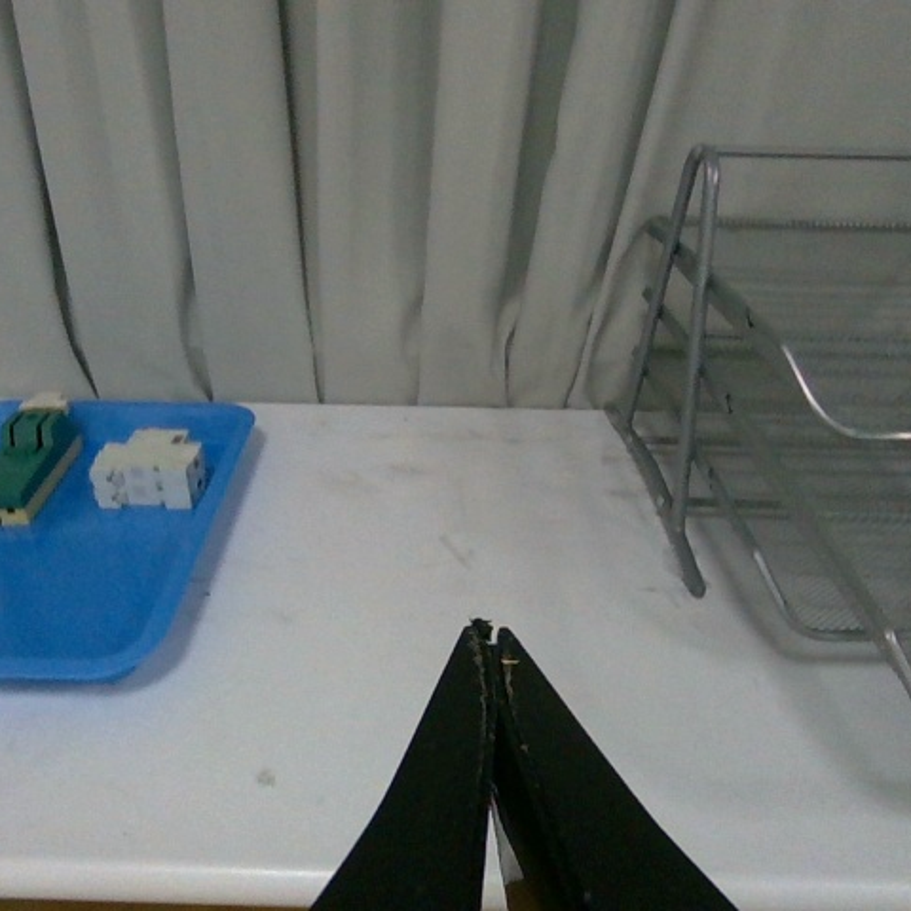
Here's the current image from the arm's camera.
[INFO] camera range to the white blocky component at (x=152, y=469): 55.8 cm
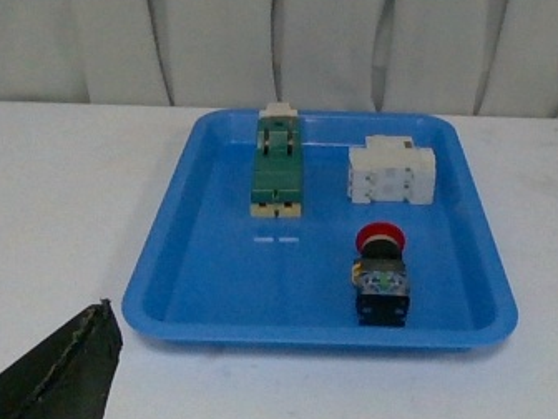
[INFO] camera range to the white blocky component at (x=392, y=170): 58.1 cm
